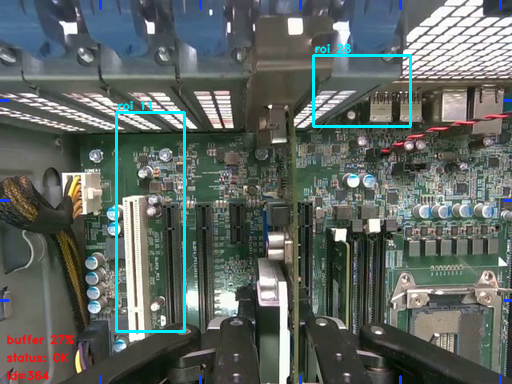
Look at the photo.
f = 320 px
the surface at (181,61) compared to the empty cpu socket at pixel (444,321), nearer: surface at (181,61)
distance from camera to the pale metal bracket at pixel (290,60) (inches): 3
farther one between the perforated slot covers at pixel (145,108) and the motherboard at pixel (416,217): motherboard
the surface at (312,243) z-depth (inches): 8
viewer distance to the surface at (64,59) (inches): 3
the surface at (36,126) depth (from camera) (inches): 6
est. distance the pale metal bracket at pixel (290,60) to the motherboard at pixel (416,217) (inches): 6
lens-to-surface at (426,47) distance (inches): 5
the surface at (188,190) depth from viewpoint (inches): 8
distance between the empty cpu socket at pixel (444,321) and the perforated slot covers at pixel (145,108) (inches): 9
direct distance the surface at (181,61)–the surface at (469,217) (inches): 8
